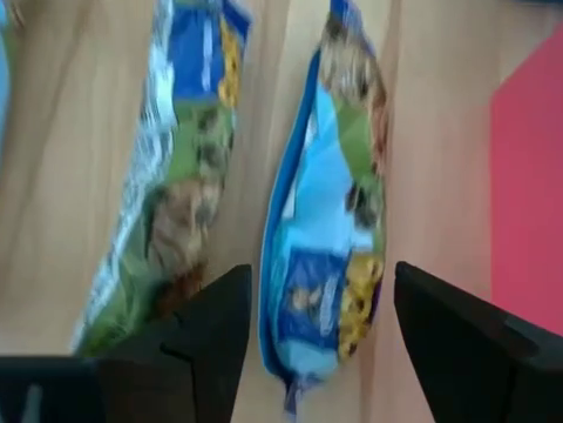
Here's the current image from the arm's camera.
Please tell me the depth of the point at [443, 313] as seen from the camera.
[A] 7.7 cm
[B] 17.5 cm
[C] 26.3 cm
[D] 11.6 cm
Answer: [A] 7.7 cm
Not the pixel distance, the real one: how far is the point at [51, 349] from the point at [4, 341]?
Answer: 1.3 cm.
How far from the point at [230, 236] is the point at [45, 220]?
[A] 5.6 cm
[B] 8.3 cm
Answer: [A] 5.6 cm
